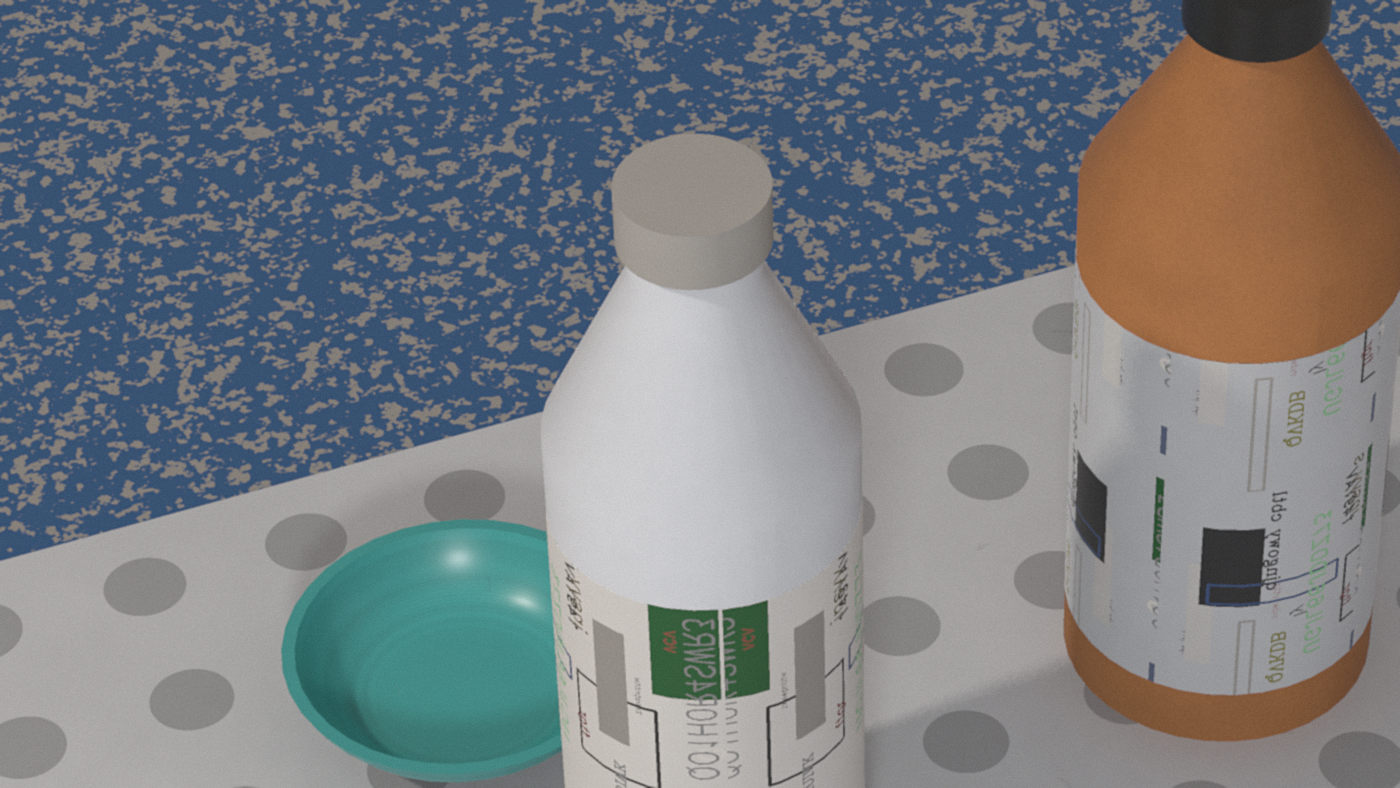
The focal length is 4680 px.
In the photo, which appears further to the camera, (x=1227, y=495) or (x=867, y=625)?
(x=867, y=625)

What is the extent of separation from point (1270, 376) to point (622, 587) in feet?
0.49

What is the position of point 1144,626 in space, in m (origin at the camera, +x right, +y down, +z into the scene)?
(0.097, 0.051, 1.021)

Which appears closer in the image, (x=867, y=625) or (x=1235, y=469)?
(x=1235, y=469)

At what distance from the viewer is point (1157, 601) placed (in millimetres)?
1013

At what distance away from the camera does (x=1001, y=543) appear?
3.560 feet

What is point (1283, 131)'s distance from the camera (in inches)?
37.06

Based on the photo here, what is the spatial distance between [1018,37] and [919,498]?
5.076 ft

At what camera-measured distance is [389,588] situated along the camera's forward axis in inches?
41.91

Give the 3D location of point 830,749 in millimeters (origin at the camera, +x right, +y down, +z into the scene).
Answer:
(26, 72, 946)

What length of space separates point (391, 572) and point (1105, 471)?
17.1 cm

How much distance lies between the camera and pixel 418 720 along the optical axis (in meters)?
1.04

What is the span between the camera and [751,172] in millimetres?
874

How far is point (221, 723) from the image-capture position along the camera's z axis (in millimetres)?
1050

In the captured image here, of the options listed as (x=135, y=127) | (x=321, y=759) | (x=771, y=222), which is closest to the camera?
(x=771, y=222)

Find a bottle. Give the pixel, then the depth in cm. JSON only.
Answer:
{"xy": [1232, 381], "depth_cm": 96.4}

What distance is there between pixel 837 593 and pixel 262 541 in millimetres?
216

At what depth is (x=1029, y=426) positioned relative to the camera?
3.656 ft
